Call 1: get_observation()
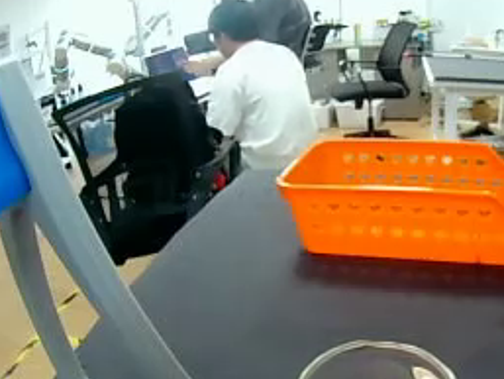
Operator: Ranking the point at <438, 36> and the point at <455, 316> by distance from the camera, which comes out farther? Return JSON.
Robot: {"estimate": "point at <438, 36>"}
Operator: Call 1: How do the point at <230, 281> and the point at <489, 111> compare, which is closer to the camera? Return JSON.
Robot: {"estimate": "point at <230, 281>"}
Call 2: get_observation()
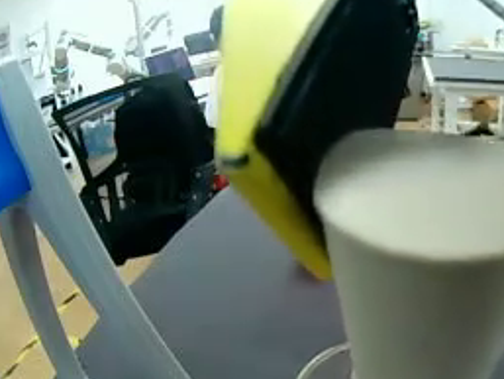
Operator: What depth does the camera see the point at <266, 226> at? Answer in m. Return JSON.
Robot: {"estimate_m": 0.54}
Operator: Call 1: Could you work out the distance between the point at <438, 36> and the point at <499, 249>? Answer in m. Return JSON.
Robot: {"estimate_m": 4.88}
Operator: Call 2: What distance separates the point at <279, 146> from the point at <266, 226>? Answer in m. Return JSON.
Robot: {"estimate_m": 0.47}
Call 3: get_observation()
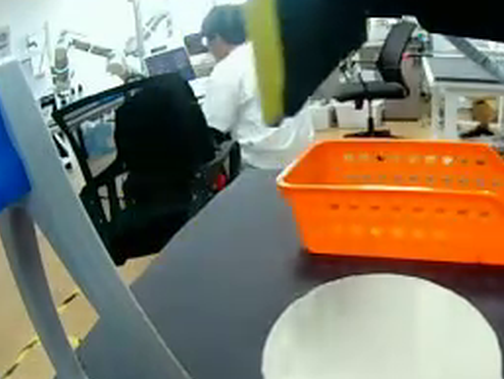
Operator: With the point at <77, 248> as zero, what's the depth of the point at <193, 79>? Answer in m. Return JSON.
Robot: {"estimate_m": 2.11}
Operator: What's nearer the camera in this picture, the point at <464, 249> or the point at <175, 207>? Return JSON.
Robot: {"estimate": "point at <464, 249>"}
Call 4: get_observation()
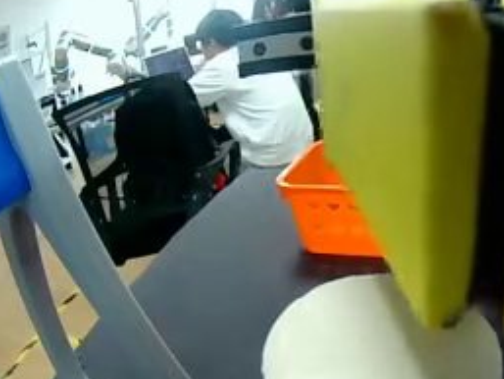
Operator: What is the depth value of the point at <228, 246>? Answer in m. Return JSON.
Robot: {"estimate_m": 0.51}
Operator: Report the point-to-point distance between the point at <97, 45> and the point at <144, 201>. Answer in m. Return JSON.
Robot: {"estimate_m": 1.69}
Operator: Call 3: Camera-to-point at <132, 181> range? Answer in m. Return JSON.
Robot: {"estimate_m": 1.27}
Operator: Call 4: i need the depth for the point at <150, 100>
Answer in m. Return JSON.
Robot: {"estimate_m": 1.16}
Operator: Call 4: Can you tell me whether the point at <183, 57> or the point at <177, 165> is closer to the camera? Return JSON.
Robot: {"estimate": "point at <177, 165>"}
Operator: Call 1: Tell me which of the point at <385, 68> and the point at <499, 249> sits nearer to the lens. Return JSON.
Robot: {"estimate": "point at <499, 249>"}
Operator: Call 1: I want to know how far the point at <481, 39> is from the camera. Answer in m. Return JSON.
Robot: {"estimate_m": 3.18}
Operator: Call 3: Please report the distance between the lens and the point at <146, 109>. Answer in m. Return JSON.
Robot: {"estimate_m": 1.17}
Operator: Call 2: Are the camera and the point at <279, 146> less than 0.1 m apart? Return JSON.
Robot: {"estimate": true}
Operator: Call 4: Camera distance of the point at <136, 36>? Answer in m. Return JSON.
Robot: {"estimate_m": 2.89}
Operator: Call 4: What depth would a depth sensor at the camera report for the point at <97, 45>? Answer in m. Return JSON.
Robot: {"estimate_m": 2.48}
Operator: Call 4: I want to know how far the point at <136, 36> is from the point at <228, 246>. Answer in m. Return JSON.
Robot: {"estimate_m": 2.81}
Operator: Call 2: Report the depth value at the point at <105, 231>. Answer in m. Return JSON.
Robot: {"estimate_m": 1.29}
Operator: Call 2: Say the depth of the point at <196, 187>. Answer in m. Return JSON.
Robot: {"estimate_m": 1.26}
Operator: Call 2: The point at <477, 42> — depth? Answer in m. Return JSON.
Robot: {"estimate_m": 3.18}
